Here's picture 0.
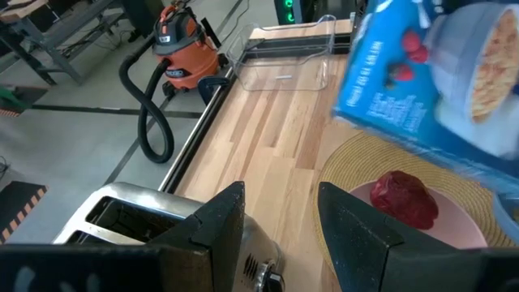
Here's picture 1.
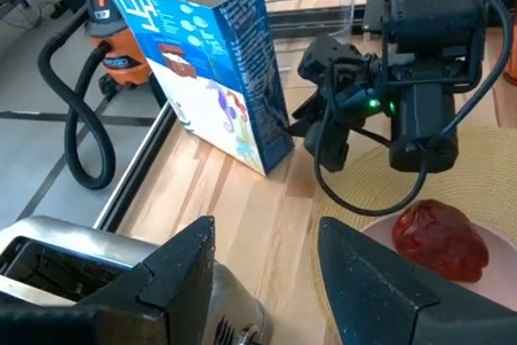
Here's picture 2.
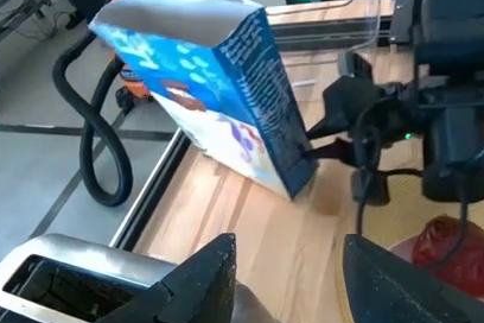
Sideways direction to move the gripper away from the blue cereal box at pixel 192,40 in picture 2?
right

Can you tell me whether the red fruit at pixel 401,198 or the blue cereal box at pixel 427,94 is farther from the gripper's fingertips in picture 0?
the red fruit

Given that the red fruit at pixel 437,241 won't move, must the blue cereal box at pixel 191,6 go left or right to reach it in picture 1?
right

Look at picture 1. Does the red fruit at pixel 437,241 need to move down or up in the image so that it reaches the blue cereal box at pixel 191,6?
up

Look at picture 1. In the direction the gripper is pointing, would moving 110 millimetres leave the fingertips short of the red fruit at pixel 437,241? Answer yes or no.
yes

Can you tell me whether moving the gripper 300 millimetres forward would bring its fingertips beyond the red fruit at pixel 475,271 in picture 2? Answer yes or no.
yes

